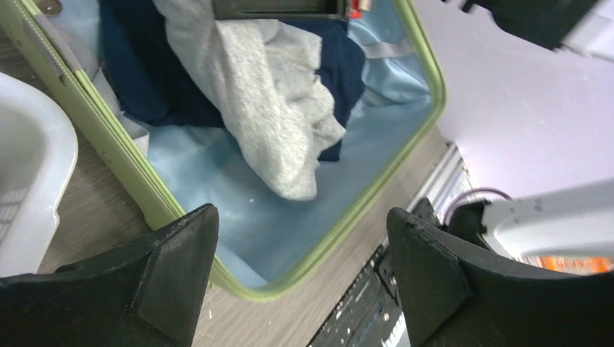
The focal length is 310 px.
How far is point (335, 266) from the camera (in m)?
0.423
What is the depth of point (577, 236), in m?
0.333
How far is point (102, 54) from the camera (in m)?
0.261
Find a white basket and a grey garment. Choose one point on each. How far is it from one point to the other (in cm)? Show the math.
White basket: at (39, 148), depth ≈ 16.9 cm
Grey garment: at (250, 59), depth ≈ 22.1 cm
Offset across the image ≈ 12.5 cm
Depth offset = 22.1 − 16.9 = 5.2 cm
Distance = √(offset across the image² + depth offset²) = √(12.5² + 5.2²) = 13.5 cm
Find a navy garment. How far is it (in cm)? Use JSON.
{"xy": [344, 59], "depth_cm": 41.7}
